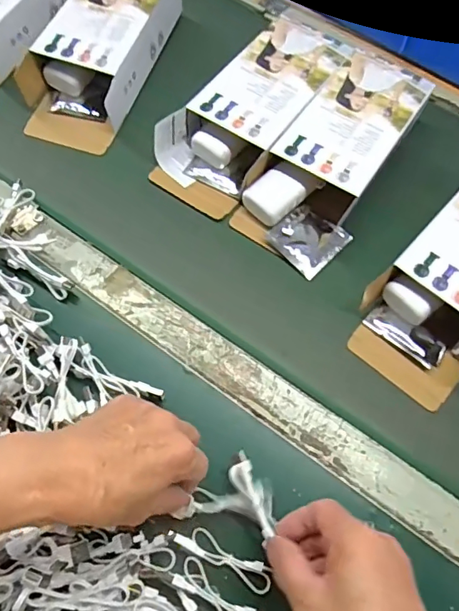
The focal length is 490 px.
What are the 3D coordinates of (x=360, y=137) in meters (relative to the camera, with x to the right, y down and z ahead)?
(0.130, -0.168, 0.483)

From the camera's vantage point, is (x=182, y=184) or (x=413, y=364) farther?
(x=182, y=184)

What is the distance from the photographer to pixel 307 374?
420mm

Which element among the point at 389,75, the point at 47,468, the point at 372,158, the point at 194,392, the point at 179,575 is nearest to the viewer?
the point at 47,468

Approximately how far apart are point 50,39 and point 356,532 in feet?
1.78

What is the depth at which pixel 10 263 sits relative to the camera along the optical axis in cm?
42.9

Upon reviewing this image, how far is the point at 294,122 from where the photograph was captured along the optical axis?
1.595 feet

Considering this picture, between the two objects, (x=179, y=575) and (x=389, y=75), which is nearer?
(x=179, y=575)

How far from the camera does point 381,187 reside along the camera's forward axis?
51.5 centimetres

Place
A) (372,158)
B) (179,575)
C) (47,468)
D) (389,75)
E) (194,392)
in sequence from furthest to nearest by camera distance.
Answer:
(389,75), (372,158), (194,392), (179,575), (47,468)

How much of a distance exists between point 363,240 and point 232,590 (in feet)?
1.08

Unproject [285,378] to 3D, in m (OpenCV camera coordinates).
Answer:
(0.048, 0.063, 0.417)

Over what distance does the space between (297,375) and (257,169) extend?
0.672 ft

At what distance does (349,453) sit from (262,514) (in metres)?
0.10

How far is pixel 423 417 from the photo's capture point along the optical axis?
408 millimetres

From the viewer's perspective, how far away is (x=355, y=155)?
0.47 m

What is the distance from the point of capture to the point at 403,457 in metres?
0.39

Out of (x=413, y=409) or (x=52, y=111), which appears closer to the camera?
(x=413, y=409)

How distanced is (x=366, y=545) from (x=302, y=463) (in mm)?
111

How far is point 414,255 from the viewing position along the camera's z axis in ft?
1.39

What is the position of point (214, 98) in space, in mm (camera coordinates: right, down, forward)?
(-16, -211, 494)

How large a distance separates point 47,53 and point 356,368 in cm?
44.8

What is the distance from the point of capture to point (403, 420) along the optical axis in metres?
0.41
